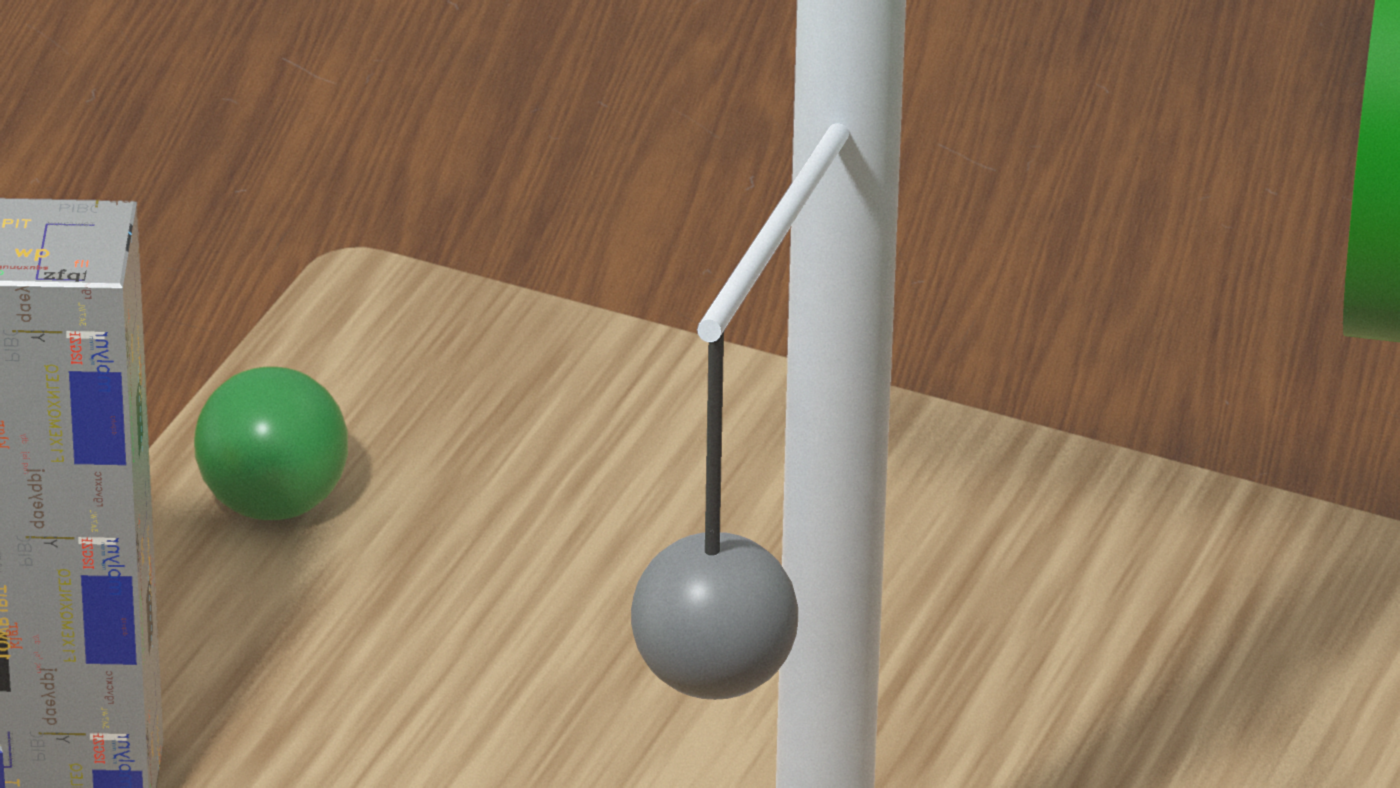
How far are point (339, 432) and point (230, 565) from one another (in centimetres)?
4.9

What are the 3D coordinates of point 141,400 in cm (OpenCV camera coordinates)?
(-14.7, 0.2, 159.6)

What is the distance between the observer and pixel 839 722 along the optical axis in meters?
1.531

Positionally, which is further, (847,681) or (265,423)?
(265,423)

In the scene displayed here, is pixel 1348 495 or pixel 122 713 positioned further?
pixel 1348 495

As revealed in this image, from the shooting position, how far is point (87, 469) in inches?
62.02

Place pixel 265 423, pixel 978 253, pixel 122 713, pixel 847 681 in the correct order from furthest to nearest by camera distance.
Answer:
pixel 978 253 → pixel 265 423 → pixel 122 713 → pixel 847 681

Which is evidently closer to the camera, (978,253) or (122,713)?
(122,713)

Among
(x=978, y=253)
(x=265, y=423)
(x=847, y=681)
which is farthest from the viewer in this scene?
(x=978, y=253)

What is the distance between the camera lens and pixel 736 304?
4.213ft

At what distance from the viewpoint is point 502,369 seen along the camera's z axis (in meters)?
1.824

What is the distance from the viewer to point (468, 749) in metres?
1.678

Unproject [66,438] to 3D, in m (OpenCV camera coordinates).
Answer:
(-0.164, 0.012, 1.569)

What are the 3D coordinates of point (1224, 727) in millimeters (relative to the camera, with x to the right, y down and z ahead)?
(146, 93, 1691)

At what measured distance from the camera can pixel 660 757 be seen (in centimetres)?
167.7

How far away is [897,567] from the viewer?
68.80 inches

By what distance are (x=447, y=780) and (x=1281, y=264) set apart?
356 millimetres

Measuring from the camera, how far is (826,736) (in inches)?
60.36

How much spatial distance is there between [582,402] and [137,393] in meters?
0.252

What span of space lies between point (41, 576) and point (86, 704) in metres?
0.044

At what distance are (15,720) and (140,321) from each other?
118mm

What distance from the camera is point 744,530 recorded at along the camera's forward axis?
176.1cm

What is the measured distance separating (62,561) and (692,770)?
0.193m
